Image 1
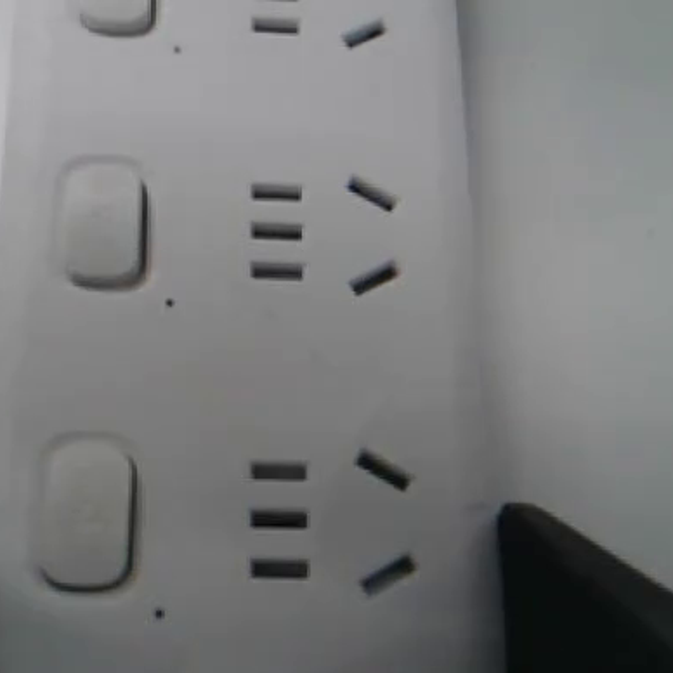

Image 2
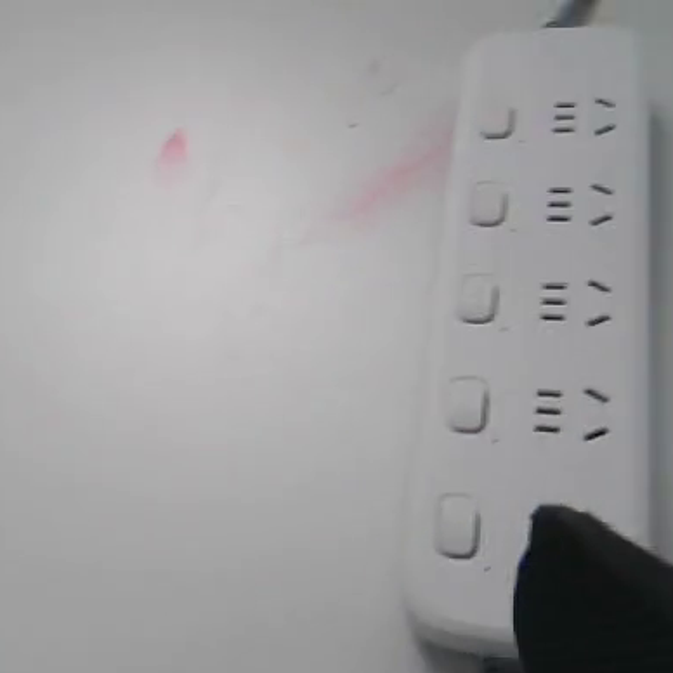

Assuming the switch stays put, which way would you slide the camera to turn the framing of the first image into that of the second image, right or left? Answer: Left
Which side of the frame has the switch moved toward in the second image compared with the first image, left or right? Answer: Right
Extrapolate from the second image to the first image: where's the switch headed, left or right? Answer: Left
